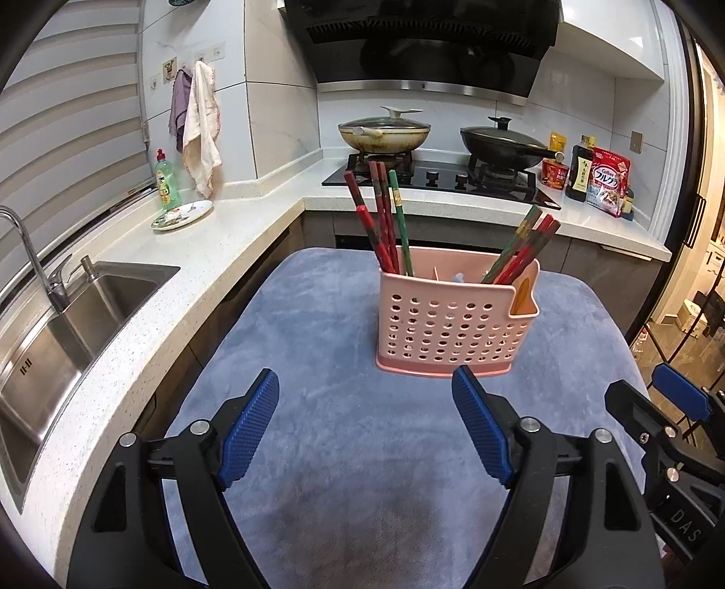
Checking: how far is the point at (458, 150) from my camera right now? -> 42.4 inches
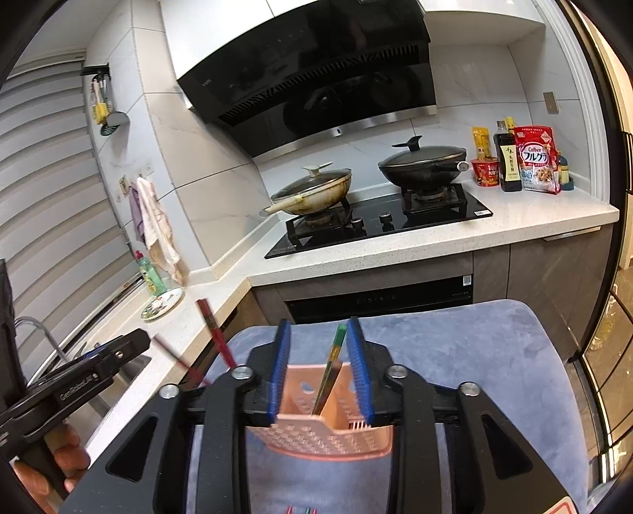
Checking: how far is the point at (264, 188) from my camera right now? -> 48.3 inches
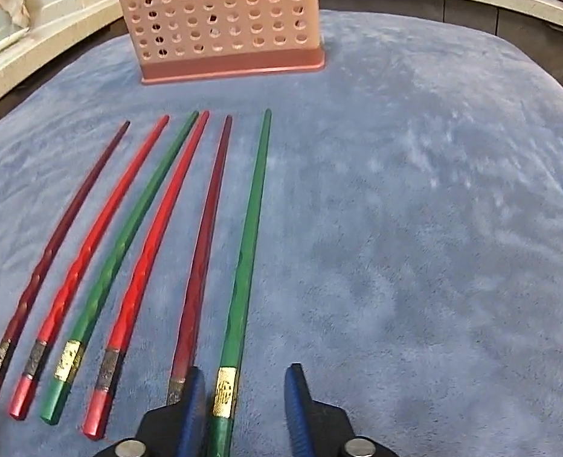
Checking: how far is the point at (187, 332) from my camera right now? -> 5.8 inches
